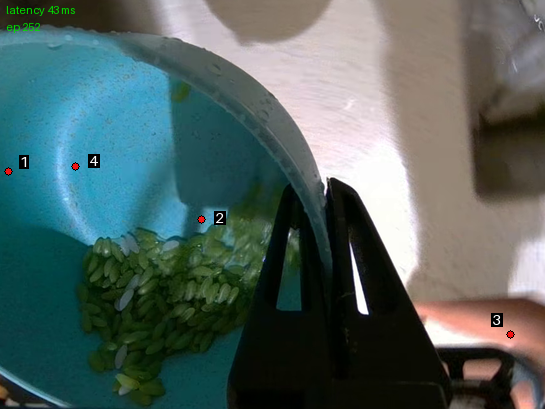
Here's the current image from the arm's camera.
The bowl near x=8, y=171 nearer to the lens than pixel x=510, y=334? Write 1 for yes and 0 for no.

1

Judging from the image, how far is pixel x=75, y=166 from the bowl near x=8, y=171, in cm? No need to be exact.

2 centimetres

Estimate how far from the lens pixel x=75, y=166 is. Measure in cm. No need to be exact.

16 centimetres

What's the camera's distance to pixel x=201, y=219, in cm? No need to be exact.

17 centimetres

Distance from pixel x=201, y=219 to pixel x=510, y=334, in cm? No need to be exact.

36 centimetres

